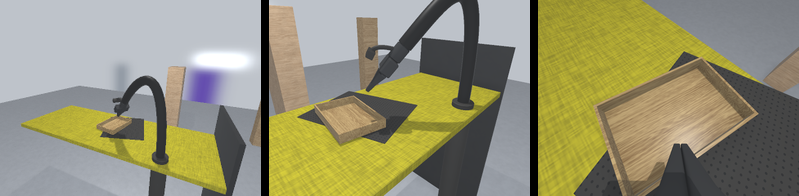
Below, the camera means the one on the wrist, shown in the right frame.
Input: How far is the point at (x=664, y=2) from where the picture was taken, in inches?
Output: 86.9 inches
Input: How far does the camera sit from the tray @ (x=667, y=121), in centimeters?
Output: 22.4 centimeters
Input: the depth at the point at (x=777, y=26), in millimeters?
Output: 1910 millimeters
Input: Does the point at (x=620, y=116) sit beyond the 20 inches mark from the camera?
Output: No
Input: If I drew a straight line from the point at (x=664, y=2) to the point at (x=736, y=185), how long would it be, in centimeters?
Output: 279.5 centimeters
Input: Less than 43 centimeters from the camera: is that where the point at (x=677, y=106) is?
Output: Yes
